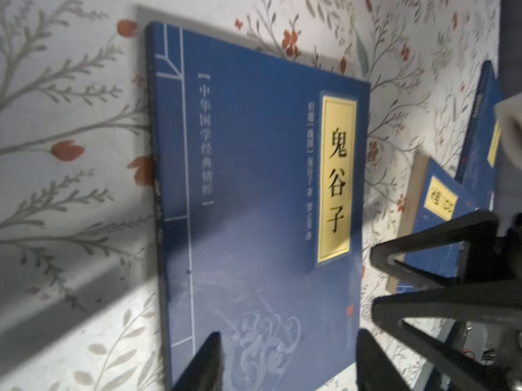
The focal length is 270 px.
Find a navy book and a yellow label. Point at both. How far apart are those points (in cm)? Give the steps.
Navy book: at (476, 171), depth ≈ 39.6 cm
Yellow label: at (339, 110), depth ≈ 17.3 cm
Offset across the image ≈ 24.4 cm
Depth offset = 39.6 − 17.3 = 22.3 cm
Total distance = √(offset across the image² + depth offset²) = √(24.4² + 22.3²) = 33.1 cm
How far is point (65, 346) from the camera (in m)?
0.093
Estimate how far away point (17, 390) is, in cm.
8.5
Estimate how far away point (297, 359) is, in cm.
17.1
